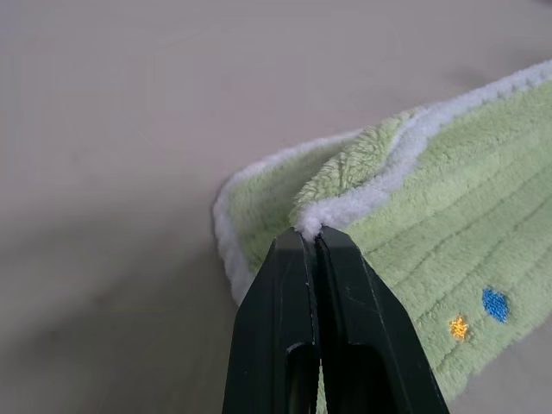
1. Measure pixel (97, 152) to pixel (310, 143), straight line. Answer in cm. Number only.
10.6
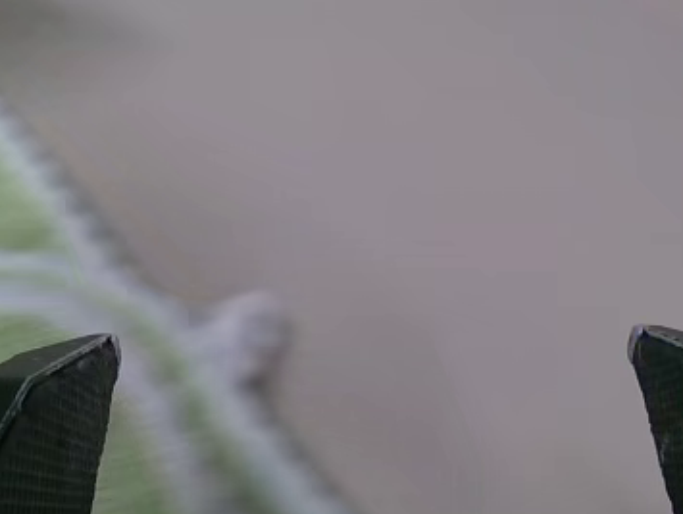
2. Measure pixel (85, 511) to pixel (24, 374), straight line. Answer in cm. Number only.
2.1
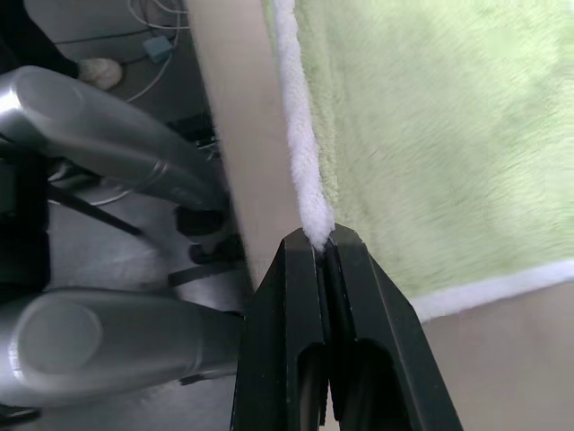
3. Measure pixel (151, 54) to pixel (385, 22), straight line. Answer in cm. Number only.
123.9
